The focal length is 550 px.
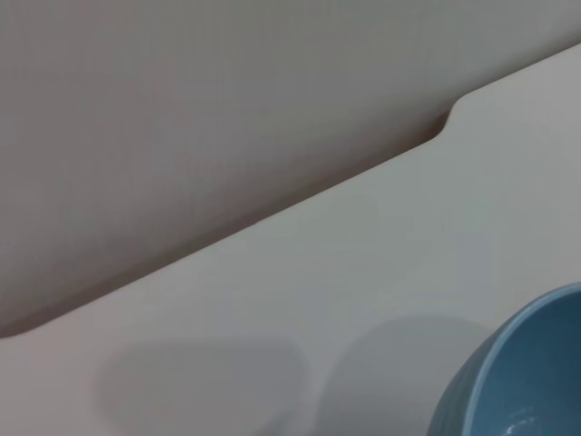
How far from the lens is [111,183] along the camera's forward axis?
305mm

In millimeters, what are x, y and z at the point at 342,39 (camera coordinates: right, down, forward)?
(35, -108, 331)

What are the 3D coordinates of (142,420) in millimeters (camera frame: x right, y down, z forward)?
(-69, 98, 273)

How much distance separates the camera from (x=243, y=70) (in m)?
0.30

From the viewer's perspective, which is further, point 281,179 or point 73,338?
point 281,179

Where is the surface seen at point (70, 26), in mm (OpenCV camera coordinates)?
(-87, -79, 227)

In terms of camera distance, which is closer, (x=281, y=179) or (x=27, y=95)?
(x=27, y=95)

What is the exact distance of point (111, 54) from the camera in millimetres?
247

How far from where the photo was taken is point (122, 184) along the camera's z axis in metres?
0.31

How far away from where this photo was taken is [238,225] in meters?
0.41

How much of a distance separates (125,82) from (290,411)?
0.590ft

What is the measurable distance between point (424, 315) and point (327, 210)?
0.09m

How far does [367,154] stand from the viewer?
1.464 feet

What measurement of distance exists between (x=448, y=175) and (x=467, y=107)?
0.270ft

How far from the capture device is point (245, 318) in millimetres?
311

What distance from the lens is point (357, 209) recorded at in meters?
0.37

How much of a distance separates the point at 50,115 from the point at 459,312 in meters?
0.24

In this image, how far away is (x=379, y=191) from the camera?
14.95 inches

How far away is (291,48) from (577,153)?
0.24 m

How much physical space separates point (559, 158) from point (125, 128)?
1.022 ft
